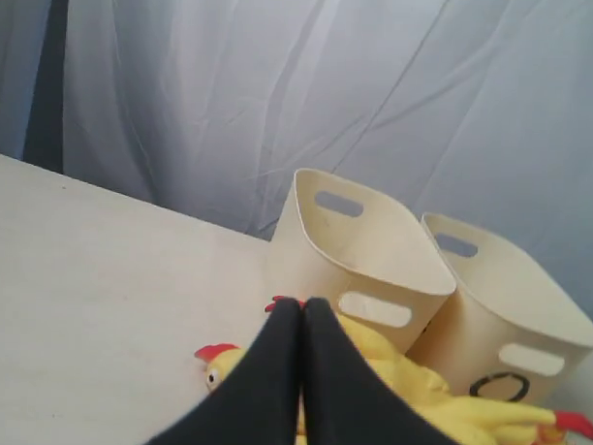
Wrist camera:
Seen from the camera, which is farther off, the spot at pixel (x=227, y=89) or the spot at pixel (x=16, y=83)?
the spot at pixel (x=16, y=83)

Can you tell if the spot at pixel (x=89, y=421) is more than 80 cm away from the camera? (Y/N)
N

In the actual world, the spot at pixel (x=16, y=83) is how far from the spot at pixel (x=432, y=144)?
82.0 cm

Need depth of the spot at pixel (x=580, y=132) from the camera.
80.9 cm

Give the depth of the spot at pixel (x=580, y=37) relative to the camera.
73.6 cm

Okay, how far behind the spot at pixel (x=432, y=144) does the spot at pixel (x=11, y=63) sit?
13.0 cm

The spot at pixel (x=11, y=63) to the spot at pixel (x=89, y=421), how far?
82.9 cm

